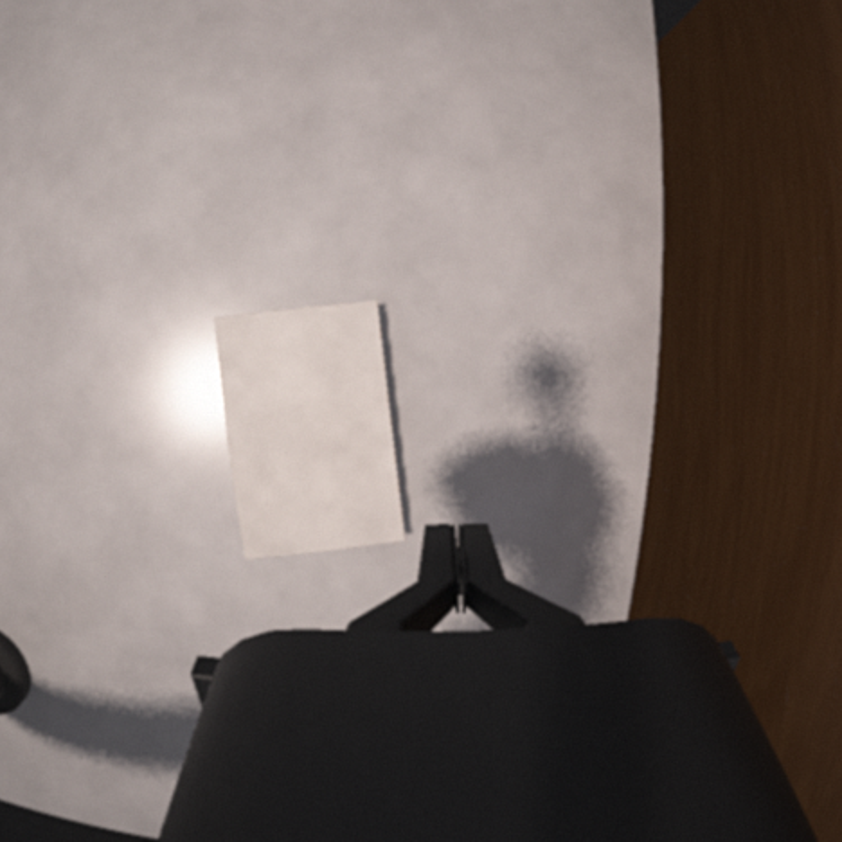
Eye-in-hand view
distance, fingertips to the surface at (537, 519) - 0.370 m
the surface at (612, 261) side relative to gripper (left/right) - right
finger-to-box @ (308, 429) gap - 0.301 m
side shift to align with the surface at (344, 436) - left 0.064 m
